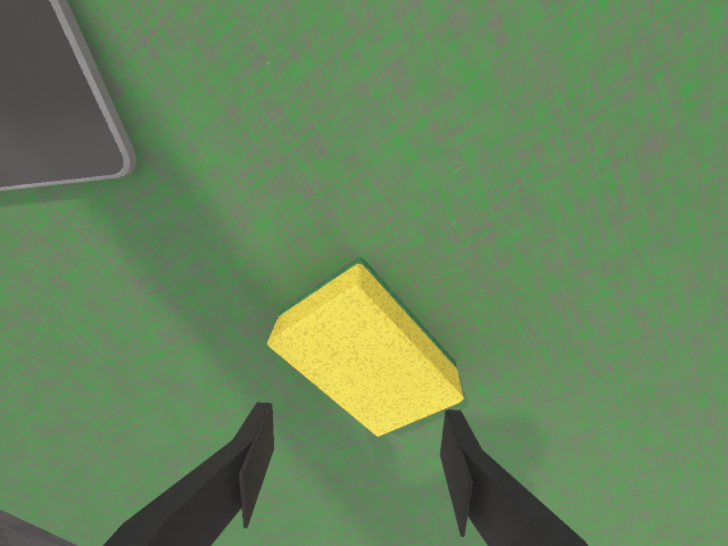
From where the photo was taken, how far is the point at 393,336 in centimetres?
17.5

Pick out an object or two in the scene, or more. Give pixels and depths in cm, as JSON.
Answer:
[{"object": "sponge", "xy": [366, 350], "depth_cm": 18.1}]

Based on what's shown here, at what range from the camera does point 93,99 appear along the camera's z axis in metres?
0.15

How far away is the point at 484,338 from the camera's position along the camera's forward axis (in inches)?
8.31

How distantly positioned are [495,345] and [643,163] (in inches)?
4.70

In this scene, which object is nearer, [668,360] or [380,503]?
[668,360]

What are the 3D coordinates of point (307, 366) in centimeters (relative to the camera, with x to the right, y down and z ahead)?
(-3.1, 5.2, 19.0)

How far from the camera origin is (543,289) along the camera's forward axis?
19.0 centimetres

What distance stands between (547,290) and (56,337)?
31.8 cm

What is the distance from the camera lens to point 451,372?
0.666ft

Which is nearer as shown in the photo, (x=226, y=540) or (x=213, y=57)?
(x=213, y=57)

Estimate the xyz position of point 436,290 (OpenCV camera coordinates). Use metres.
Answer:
(0.041, 0.010, 0.195)

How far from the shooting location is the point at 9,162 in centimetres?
16.3

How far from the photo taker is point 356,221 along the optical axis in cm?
17.6

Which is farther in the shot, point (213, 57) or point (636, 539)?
point (636, 539)

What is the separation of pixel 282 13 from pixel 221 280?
0.14m

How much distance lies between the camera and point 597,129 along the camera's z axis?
14.7 cm

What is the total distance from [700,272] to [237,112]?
9.57 inches
